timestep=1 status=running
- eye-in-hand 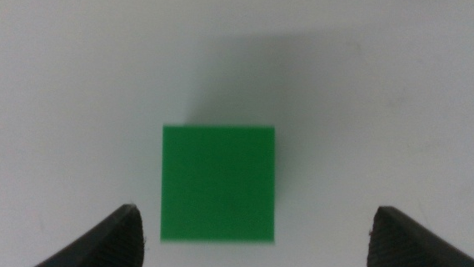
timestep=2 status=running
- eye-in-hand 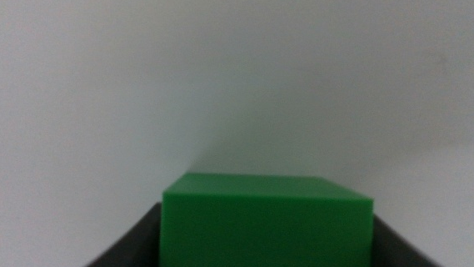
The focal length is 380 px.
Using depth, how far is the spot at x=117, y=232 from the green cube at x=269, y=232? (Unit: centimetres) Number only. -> 6.9
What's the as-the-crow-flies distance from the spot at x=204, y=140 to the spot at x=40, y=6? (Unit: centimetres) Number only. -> 7.7
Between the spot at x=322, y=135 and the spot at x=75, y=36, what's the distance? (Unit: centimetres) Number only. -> 9.8
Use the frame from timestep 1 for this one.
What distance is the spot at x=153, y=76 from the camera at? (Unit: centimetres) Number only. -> 21.0
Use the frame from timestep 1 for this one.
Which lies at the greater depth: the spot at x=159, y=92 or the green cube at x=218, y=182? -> spot at x=159, y=92
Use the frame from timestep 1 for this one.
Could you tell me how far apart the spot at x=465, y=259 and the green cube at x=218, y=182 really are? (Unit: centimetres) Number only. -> 9.9
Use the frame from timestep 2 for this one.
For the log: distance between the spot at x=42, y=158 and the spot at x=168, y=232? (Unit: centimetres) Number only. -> 7.0
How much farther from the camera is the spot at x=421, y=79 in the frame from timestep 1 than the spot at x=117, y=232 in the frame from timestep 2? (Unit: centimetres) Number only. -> 7.5
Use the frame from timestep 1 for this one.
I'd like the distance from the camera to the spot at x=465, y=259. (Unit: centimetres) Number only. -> 8.6
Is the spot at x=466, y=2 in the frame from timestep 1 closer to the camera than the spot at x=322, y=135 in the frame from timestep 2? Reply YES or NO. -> NO
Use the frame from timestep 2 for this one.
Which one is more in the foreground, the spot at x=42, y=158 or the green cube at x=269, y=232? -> green cube at x=269, y=232
